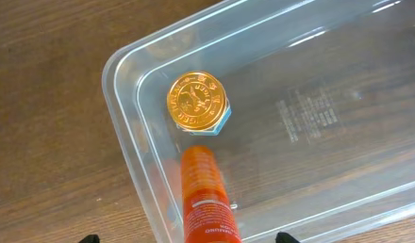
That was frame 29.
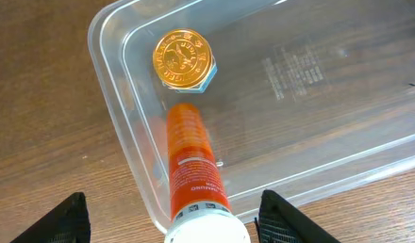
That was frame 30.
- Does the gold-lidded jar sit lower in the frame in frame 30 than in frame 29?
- no
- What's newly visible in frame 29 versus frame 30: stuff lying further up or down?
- up
